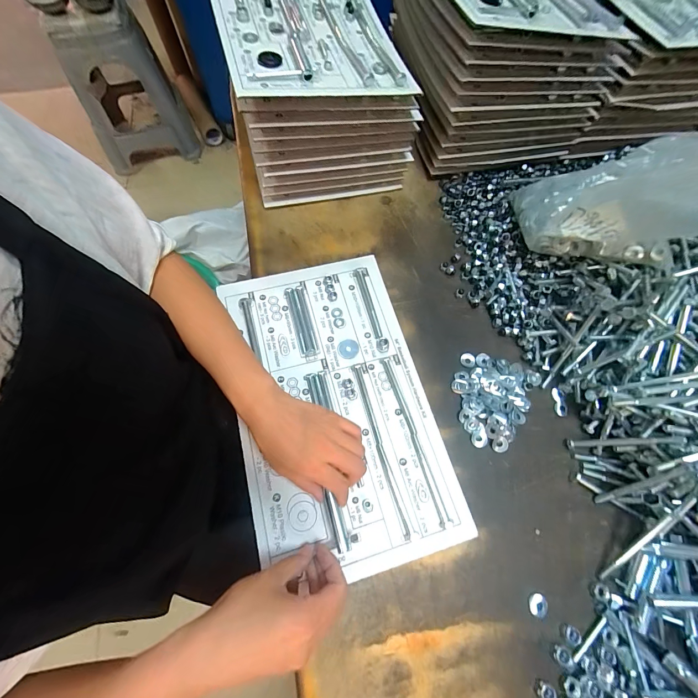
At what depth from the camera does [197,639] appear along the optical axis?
239 mm

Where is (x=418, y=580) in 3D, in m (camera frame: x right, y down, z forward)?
(0.075, 0.252, 0.343)

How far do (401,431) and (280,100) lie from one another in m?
0.44

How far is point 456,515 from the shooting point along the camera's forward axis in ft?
1.19

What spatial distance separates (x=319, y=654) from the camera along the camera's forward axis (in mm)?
312

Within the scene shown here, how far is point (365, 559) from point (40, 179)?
43.0 centimetres

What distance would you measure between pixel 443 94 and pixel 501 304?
321 millimetres

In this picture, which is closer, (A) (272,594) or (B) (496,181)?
(A) (272,594)

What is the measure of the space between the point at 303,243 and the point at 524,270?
0.34 m

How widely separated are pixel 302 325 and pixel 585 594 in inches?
17.88

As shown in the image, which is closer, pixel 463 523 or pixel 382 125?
pixel 463 523

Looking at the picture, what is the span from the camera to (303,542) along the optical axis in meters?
0.34

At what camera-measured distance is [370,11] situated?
0.50 meters

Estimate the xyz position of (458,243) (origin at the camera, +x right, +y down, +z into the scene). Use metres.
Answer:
(0.178, -0.170, 0.511)

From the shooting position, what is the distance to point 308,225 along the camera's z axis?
20.13 inches

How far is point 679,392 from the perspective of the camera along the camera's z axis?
1.132ft

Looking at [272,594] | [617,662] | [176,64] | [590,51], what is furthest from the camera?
[176,64]

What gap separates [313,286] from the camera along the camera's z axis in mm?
466

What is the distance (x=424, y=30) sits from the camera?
20.72 inches

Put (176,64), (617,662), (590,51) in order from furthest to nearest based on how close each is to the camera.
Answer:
(176,64) → (590,51) → (617,662)

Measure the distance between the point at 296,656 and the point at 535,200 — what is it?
586 millimetres

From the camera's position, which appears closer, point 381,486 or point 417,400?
point 381,486

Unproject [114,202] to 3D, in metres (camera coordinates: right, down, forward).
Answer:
(-0.218, -0.136, 0.294)
